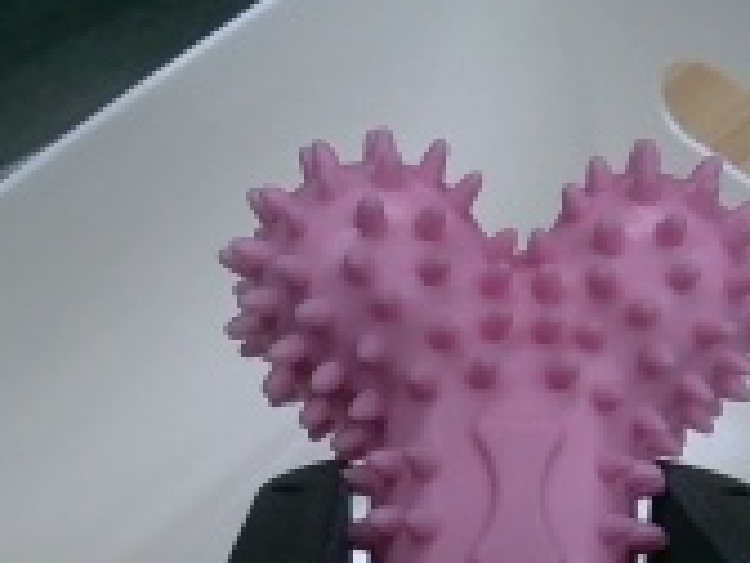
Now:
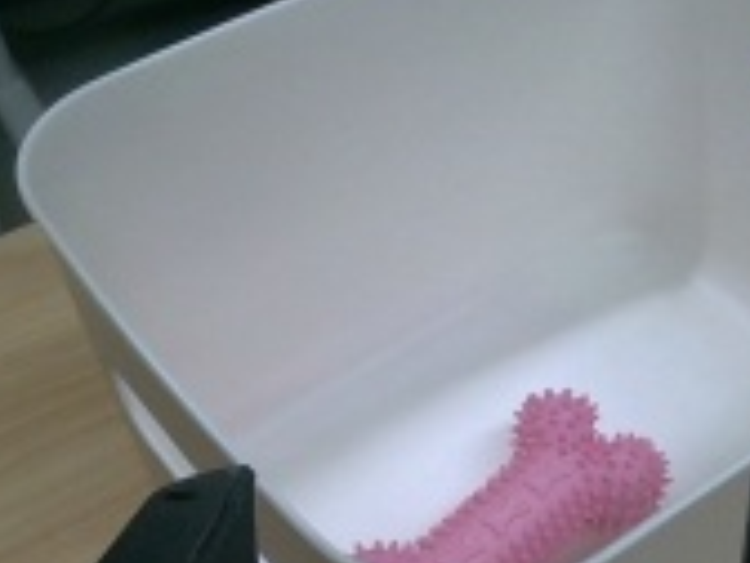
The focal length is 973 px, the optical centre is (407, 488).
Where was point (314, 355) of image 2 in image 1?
[146, 536]
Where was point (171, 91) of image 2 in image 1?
out of view
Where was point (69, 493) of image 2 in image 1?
out of view
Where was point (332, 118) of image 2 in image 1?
[93, 304]
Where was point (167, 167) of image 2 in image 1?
out of view
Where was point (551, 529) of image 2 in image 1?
out of view
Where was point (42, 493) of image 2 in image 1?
out of view
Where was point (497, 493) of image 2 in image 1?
out of view
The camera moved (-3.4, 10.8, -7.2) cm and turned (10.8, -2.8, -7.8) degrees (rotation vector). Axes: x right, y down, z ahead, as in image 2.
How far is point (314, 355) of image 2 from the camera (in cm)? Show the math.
In image 1: (146, 536)
Lens distortion: small
Without the rotation = (146, 536) rotated by (-10.8, 2.8, 7.8) degrees = (174, 688)
Shift in y = 688 − 355 = 333 px
Pixels from centre = 688 − 488 = 200 px
Depth = (focal length × move down − pixels from centre × move ahead) / shift = (973 × 10.8 − 200 × (-7.2)) / 333 = (10508.4 − (-1440)) / 333 = 11948.4 / 333 = 35.9 cm
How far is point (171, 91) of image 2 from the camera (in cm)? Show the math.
In image 1: out of view, so can't triangulate
Depth ≈ 26.3 cm
